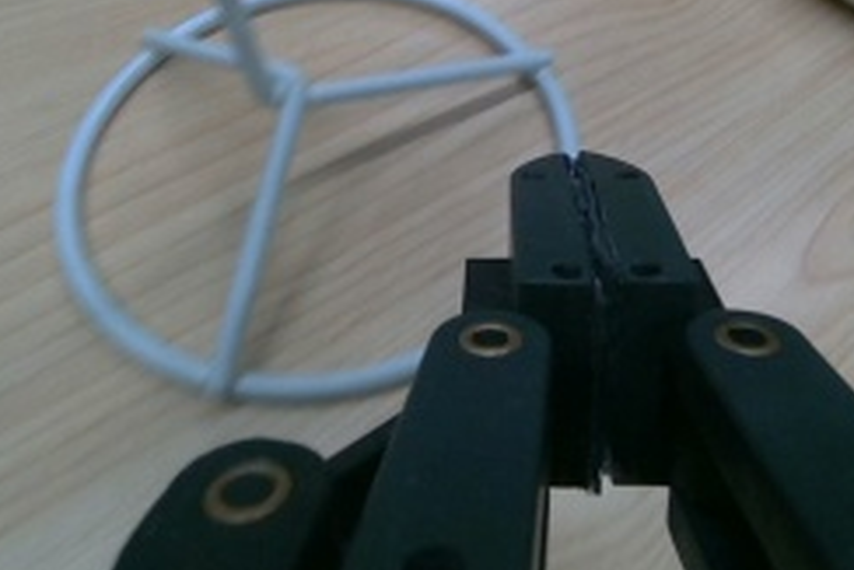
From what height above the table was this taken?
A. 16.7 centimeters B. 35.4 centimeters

A. 16.7 centimeters

